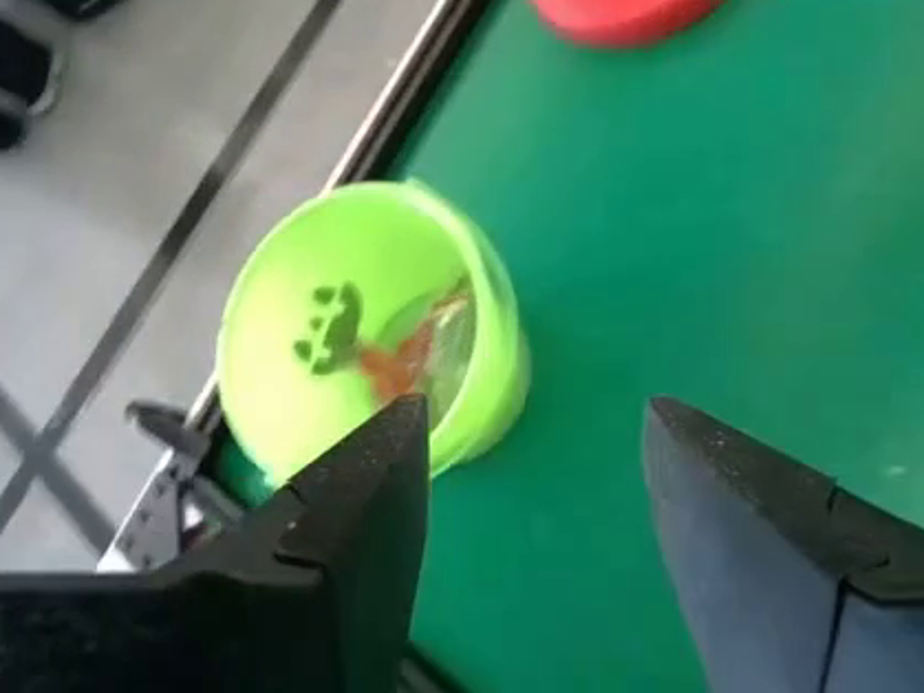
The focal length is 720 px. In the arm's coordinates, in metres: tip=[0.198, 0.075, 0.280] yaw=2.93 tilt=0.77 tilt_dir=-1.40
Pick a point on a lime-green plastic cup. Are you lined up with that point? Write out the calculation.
Lime-green plastic cup: at (373, 347)
Spot straight below the gripper: (692, 523)
Error right in the image ≈ -0.176 m
Error up in the image ≈ 0.106 m
Image right, in the arm's axes = (cos(yaw), sin(yaw)) = (cos(2.93), sin(2.93)) = (-0.978, 0.210)
Image up, in the arm's axes = (-sin(yaw), cos(yaw)) = (-0.210, -0.978)
Move = error right × image right + error up × image up = -0.176 × (-0.978, 0.210) + 0.106 × (-0.210, -0.978) = (0.150, -0.141) m
Target = tip + move = (0.198, 0.075) + (0.150, -0.141) = (0.348, -0.066) m
Distance to move = √(0.150² + (-0.141)²) = 0.206 m
Lined up (within 0.02 m)? 0.206 ≥ 0.02, so no
